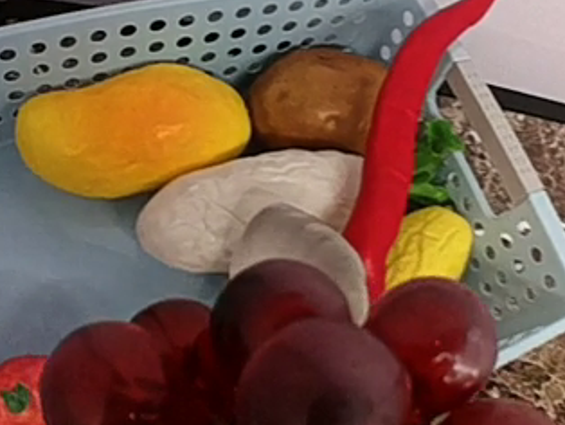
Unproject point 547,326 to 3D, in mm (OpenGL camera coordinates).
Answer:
(115, -51, -250)

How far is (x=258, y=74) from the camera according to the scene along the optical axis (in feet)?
1.151

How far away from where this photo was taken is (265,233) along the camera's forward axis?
251mm

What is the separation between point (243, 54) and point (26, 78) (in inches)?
4.66

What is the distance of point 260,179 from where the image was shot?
0.284 m

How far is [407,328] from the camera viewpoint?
80 mm

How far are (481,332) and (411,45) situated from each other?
0.229 metres

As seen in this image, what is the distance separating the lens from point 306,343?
0.230ft

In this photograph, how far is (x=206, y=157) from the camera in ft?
0.963

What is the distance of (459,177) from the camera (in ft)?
1.052

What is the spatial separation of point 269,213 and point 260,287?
175mm

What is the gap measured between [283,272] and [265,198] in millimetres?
194

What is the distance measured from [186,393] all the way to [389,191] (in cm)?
20.5

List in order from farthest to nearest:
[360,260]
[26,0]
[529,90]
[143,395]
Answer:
1. [529,90]
2. [26,0]
3. [360,260]
4. [143,395]

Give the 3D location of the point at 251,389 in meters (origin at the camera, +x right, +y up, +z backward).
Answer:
(-0.004, -0.021, -0.070)

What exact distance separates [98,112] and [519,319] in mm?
231

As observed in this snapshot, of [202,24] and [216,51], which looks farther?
[216,51]

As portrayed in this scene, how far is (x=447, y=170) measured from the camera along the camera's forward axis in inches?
12.89

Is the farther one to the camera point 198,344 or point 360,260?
point 360,260

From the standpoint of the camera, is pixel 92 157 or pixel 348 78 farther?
pixel 348 78

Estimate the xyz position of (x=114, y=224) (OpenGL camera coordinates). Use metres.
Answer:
(-0.087, -0.006, -0.311)

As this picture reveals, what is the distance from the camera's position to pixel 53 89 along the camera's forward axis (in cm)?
29.8

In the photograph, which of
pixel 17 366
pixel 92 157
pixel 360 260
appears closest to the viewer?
pixel 17 366
